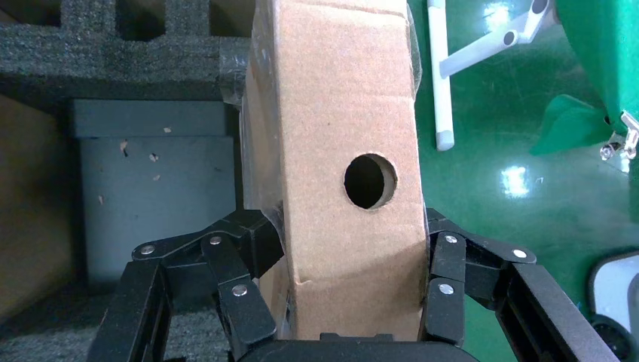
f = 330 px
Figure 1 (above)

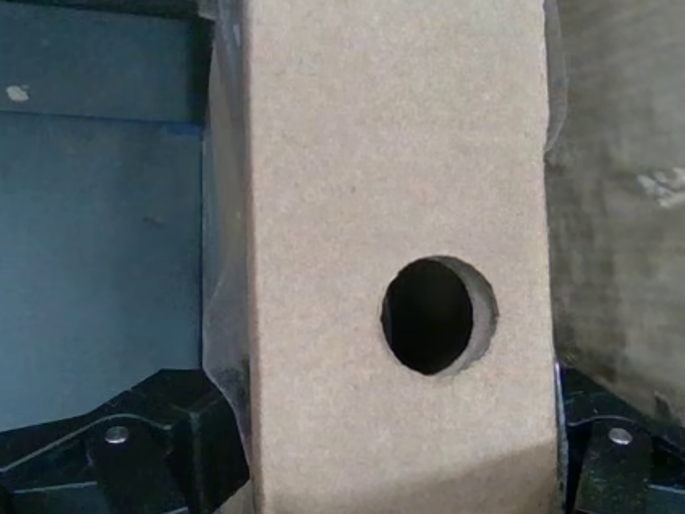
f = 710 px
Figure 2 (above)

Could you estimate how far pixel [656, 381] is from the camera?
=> It's 14.1 centimetres away.
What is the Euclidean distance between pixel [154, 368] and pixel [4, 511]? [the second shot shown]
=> Just about 20.3 centimetres.
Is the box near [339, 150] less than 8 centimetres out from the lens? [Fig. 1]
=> No.
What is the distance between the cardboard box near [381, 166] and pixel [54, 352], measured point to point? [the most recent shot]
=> Roughly 21.8 centimetres in a straight line.
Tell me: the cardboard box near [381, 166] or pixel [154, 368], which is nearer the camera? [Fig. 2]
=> The nearer one is the cardboard box near [381, 166].
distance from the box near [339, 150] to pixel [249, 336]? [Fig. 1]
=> Close to 6.3 centimetres.
